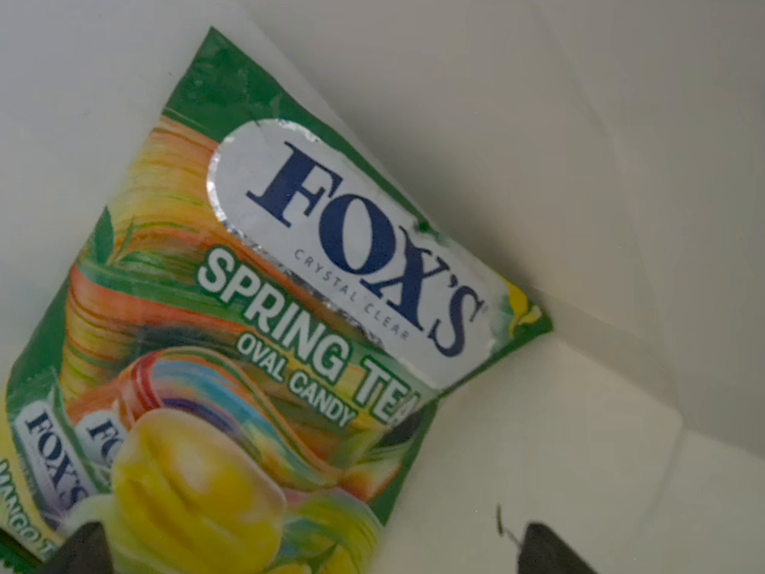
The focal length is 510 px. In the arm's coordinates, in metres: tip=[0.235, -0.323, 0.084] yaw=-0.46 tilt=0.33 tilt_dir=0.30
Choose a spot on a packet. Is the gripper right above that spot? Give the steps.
Packet: pixel (265, 325)
Going straight down, the gripper lands at: (270, 426)
Gap right in the image ≈ 0.000 m
Gap up in the image ≈ 0.023 m
Image right, in the arm's axes = (cos(yaw), sin(yaw)) = (cos(-0.46), sin(-0.46)) = (0.896, -0.444)
Image up, in the arm's axes = (-sin(yaw), cos(yaw)) = (0.444, 0.896)
Move = gap right * image right + gap up * image up = 0.000 * (0.896, -0.444) + 0.023 * (0.444, 0.896) = (0.010, 0.021) m
Target = tip + move = (0.235, -0.323) + (0.010, 0.021) = (0.245, -0.302) m
Length of the move = sqrt(0.010^2 + 0.021^2) = 0.023 m
Lined up (within 0.02 m)? 0.023 >= 0.02, so no
